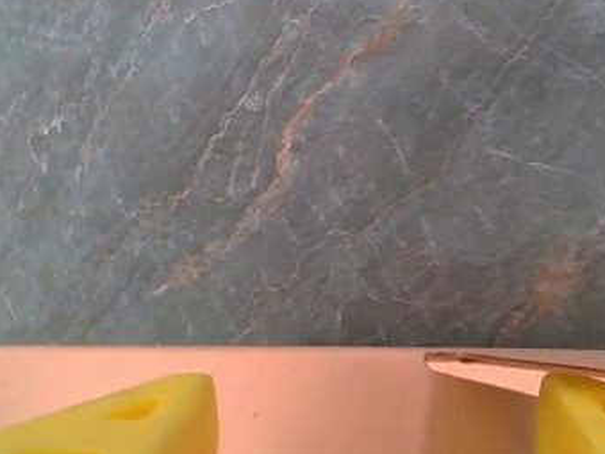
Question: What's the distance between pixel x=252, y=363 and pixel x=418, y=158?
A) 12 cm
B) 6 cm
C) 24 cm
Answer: A

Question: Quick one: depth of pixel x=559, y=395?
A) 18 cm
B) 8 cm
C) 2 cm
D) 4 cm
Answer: B

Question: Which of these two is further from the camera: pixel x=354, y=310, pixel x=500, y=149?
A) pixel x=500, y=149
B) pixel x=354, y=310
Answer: B

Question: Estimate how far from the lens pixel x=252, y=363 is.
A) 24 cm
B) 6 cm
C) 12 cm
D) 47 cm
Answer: C

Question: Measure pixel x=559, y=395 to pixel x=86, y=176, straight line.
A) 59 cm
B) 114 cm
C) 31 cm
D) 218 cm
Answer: C

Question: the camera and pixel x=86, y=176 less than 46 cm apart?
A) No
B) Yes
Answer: B

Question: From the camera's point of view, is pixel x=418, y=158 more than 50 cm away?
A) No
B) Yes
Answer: A

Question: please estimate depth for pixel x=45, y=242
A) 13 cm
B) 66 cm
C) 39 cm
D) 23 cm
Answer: C

